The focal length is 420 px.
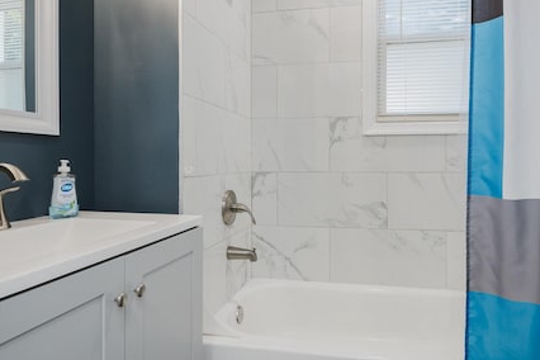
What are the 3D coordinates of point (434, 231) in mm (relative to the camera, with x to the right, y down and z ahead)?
(875, 271, 2196)

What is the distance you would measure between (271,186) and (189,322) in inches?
46.8

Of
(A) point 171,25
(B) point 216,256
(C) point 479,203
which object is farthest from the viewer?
(B) point 216,256

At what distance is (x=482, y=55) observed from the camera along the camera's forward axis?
1261mm

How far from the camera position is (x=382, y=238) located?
7.48 feet

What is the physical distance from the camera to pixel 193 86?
5.35 feet

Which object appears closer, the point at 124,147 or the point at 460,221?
the point at 124,147

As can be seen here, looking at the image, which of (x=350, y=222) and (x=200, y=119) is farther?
(x=350, y=222)

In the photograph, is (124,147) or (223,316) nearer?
(124,147)

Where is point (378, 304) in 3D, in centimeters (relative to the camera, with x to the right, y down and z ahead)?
(57, 65, 221)

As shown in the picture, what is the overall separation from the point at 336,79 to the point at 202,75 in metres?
0.87

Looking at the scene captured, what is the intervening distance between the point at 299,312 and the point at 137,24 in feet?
5.40

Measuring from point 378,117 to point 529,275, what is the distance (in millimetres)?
1238

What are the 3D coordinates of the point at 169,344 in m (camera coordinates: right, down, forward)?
(-0.27, 0.45, 1.20)

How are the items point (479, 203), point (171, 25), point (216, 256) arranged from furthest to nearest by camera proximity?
point (216, 256) → point (171, 25) → point (479, 203)

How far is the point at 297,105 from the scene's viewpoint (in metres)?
2.35

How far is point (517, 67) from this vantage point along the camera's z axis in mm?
1203

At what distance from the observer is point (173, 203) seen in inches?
61.1

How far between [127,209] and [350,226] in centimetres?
121

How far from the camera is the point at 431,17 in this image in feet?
7.14

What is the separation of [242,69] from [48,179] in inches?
46.1

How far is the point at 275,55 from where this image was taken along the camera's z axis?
2.36 m

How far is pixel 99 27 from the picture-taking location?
5.35ft
